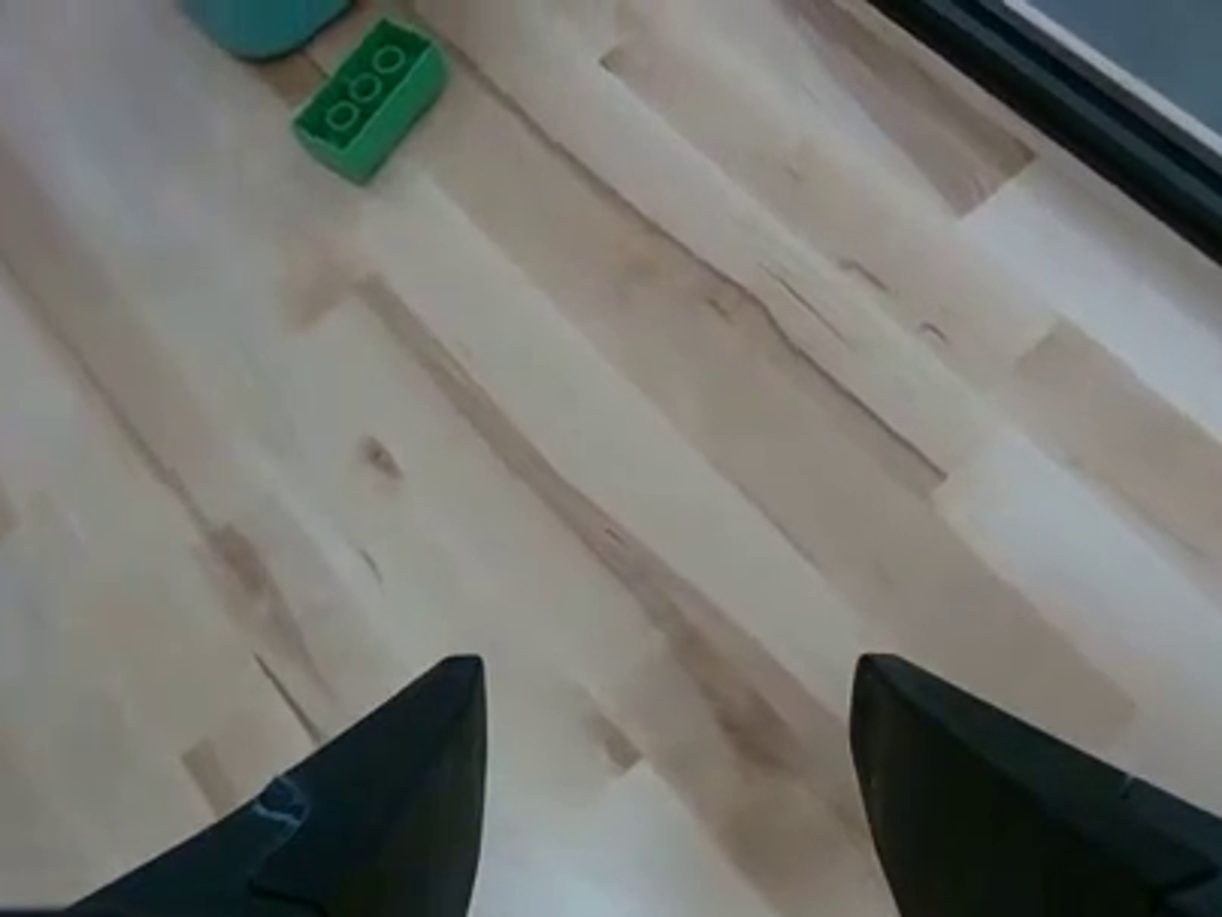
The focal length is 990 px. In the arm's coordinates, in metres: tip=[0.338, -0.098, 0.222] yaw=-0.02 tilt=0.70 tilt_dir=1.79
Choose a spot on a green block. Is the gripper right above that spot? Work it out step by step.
Green block: pixel (379, 92)
Where the gripper would land: (768, 807)
Offset right in the picture: about -0.143 m
Offset up in the picture: about 0.286 m
Picture right, in the arm's axes = (cos(yaw), sin(yaw)) = (cos(-0.02), sin(-0.02)) = (1.000, -0.020)
Picture up, in the arm's axes = (-sin(yaw), cos(yaw)) = (0.020, 1.000)
Move = offset right * picture right + offset up * picture up = -0.143 * (1.000, -0.020) + 0.286 * (0.020, 1.000) = (-0.137, 0.289) m
Goal = tip + move = (0.338, -0.098) + (-0.137, 0.289) = (0.201, 0.191) m
Length of the move = sqrt((-0.137)^2 + 0.289^2) = 0.320 m
Lined up (within 0.02 m)? 0.320 >= 0.02, so no
